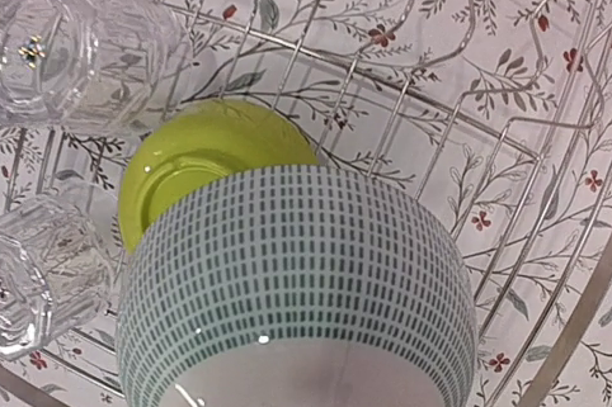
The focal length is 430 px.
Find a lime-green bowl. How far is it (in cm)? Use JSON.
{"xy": [202, 147], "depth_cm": 18.2}
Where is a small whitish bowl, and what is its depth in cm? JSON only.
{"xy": [297, 331], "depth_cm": 8.2}
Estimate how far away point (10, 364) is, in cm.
31.8
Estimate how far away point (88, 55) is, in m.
0.138
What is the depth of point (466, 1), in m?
0.217
